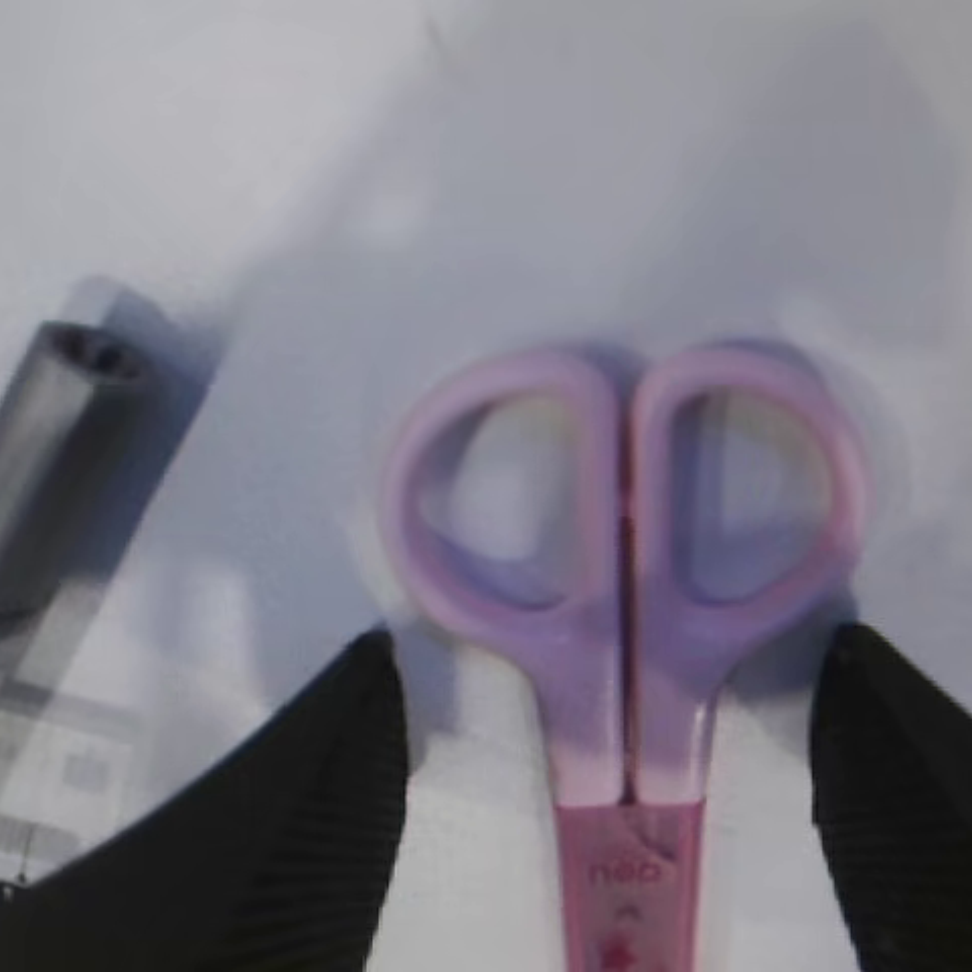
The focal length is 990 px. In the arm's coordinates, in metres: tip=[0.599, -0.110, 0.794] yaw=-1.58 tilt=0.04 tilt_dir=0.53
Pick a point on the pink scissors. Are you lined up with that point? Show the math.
Pink scissors: at (628, 588)
Going straight down, the gripper lands at: (604, 655)
Error right in the image ≈ 0.003 m
Error up in the image ≈ 0.011 m
Image right, in the arm's axes = (cos(yaw), sin(yaw)) = (cos(-1.58), sin(-1.58)) = (-0.009, -1.000)
Image up, in the arm's axes = (-sin(yaw), cos(yaw)) = (1.000, -0.009)
Move = error right × image right + error up × image up = 0.003 × (-0.009, -1.000) + 0.011 × (1.000, -0.009) = (0.011, -0.003) m
New position = tip + move = (0.599, -0.110) + (0.011, -0.003) = (0.610, -0.113) m
Distance to move = √(0.011² + (-0.003)²) = 0.011 m
Lined up (within 0.02 m)? 0.011 < 0.02, so yes
